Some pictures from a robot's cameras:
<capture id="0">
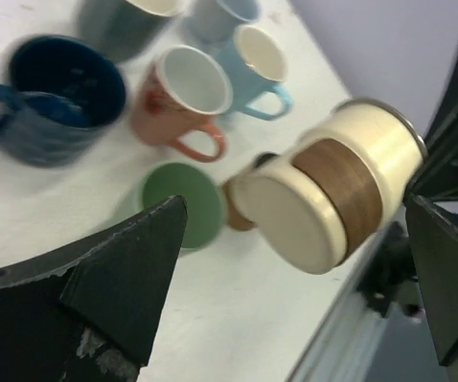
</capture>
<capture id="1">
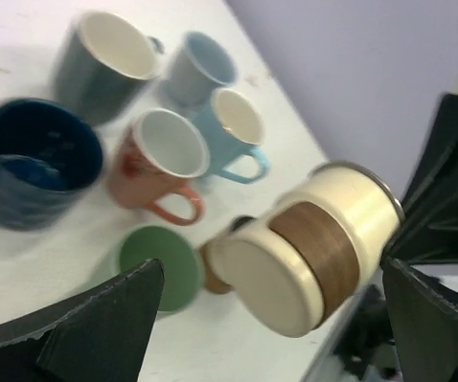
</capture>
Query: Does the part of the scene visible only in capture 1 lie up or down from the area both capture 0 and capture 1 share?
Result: Up.
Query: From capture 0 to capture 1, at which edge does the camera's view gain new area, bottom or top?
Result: Top.
